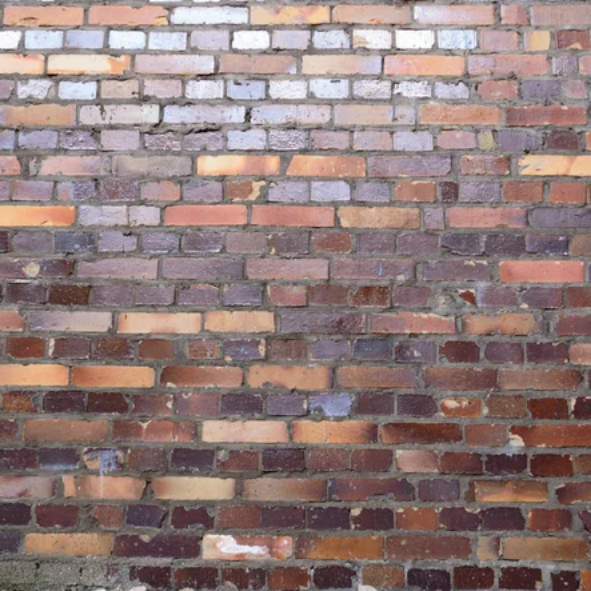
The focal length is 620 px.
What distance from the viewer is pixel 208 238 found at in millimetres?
1961

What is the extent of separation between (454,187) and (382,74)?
43 cm

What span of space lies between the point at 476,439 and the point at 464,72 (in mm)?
1155

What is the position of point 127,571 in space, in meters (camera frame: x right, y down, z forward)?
(-0.51, 0.83, 1.92)

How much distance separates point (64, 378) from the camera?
196cm

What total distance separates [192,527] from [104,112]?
1331 mm

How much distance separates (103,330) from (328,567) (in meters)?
1.00

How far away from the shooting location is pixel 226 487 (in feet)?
6.32

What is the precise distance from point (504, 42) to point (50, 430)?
6.20 feet

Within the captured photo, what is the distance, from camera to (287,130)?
1965 millimetres

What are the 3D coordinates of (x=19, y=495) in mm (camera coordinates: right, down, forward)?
(-848, 614, 1945)

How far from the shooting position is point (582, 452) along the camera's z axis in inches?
75.1

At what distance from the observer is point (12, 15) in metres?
2.00

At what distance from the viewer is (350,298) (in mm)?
1938

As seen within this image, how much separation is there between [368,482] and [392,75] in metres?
1.28

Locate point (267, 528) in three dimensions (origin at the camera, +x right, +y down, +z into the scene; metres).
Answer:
(-0.08, 0.71, 1.92)

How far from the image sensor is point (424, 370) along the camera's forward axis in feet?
6.32

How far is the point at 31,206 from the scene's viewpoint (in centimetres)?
199
